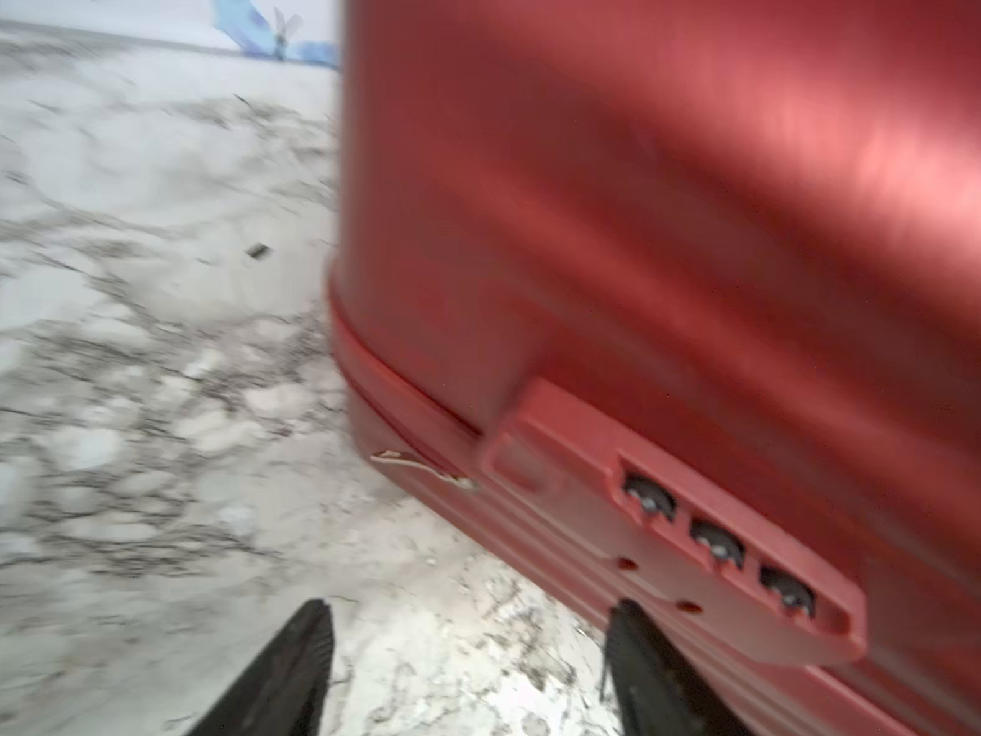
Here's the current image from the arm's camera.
Question: The three-dial lock @ (713, 542), relative to the gripper: left side or right side? Reply in plain English.
Answer: Aligning the TCP with the three-dial lock @ (713, 542) requires a shift to the right.

Question: Distance of the three-dial lock @ (713, 542) from the lens? Roughly is fine. Reply in plain English.
Answer: The three-dial lock @ (713, 542) has a depth from the camera of 4 inches.

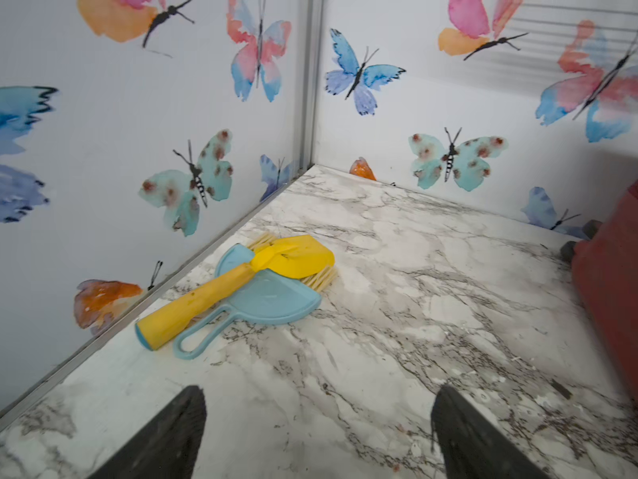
Question: The light blue dustpan @ (260, 274), relative to the gripper: left side or right side? Reply in plain English.
Answer: Aligning the TCP with the light blue dustpan @ (260, 274) requires a shift to the left.

Question: Distance of the light blue dustpan @ (260, 274) from the lens? Roughly is fine. Reply in plain English.
Answer: The light blue dustpan @ (260, 274) has a depth from the camera of 11 inches.

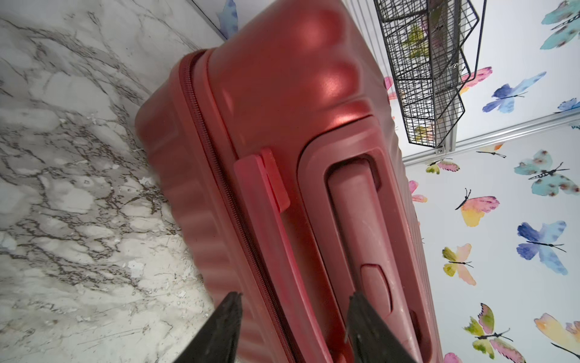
Question: The zippers @ (216, 164), relative to the gripper: left side or right side? Reply in plain English.
Answer: Aligning the TCP with the zippers @ (216, 164) requires a shift to the left.

Question: Distance of the zippers @ (216, 164) from the lens? Roughly is fine. Reply in plain English.
Answer: The zippers @ (216, 164) has a depth from the camera of 6 inches.

